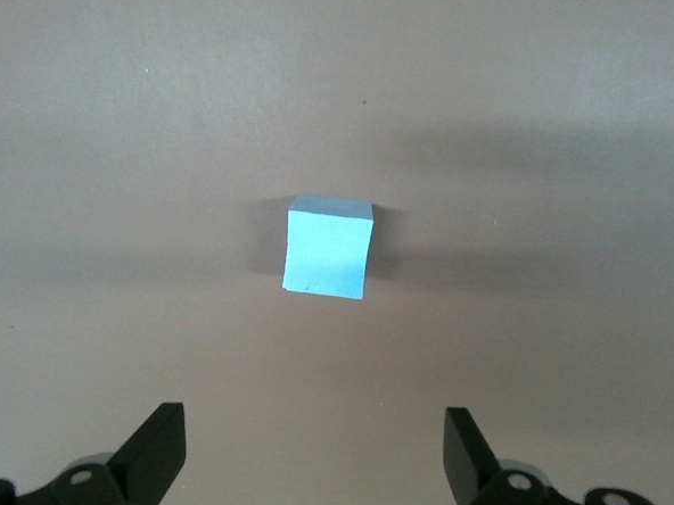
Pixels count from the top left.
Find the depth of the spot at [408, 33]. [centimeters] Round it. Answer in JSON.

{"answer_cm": 32}

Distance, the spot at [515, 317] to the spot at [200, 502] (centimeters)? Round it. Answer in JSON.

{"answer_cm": 37}

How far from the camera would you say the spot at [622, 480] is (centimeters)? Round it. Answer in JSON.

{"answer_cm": 42}

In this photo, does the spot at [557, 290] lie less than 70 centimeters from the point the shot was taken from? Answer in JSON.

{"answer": true}

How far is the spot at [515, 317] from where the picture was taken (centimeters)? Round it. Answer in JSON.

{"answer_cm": 38}

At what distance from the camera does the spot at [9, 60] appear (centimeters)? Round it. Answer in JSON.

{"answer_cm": 34}

